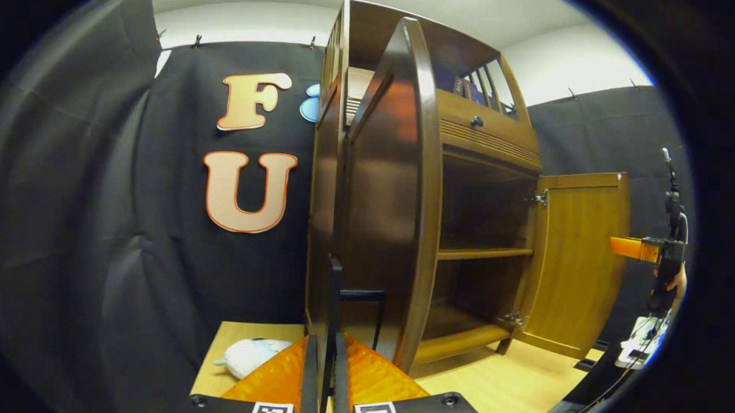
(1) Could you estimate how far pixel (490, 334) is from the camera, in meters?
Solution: 0.557
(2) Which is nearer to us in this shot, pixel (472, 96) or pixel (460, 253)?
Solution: pixel (460, 253)
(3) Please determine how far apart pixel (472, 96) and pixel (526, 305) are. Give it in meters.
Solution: 0.780
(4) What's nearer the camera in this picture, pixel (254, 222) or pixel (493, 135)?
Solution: pixel (493, 135)
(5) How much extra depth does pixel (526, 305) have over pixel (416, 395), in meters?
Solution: 0.465
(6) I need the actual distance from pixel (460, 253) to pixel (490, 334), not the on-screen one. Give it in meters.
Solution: 0.362
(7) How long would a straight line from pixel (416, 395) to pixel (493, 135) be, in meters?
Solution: 0.567
